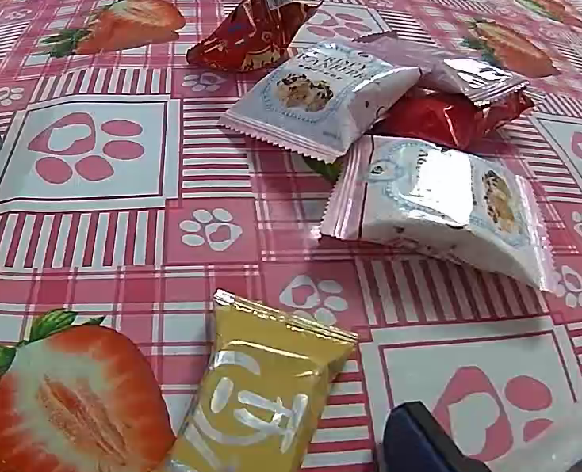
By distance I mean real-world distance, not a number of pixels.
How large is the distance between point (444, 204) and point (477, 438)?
0.230 ft

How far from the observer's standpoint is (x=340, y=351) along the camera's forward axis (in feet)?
0.40

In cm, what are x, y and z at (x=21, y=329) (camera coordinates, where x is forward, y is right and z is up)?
(12.1, -7.6, -2.6)

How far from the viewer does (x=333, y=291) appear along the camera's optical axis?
14.4cm

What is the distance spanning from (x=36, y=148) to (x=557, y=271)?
206 mm

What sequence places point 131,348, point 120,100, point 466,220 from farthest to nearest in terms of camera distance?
point 120,100, point 466,220, point 131,348

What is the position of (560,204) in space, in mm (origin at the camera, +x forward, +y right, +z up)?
(189, 119, 15)

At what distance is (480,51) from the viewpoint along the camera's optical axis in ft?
0.93

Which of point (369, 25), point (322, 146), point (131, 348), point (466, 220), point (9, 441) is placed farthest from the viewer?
point (369, 25)

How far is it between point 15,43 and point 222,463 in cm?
26.4

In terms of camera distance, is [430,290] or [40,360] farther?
[430,290]

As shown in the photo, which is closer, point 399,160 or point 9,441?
point 9,441

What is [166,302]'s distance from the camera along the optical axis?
13.4 centimetres

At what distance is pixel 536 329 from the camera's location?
145 mm

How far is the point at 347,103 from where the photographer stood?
0.579 feet

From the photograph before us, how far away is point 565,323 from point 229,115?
148mm

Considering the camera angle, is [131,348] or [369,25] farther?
[369,25]

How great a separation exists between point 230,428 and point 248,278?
53 mm

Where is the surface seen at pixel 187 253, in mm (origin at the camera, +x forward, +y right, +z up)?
(147, -32, -5)

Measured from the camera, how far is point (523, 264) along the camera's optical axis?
14.4 cm

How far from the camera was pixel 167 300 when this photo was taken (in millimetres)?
135

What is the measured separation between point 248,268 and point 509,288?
89mm

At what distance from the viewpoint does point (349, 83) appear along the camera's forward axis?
184mm
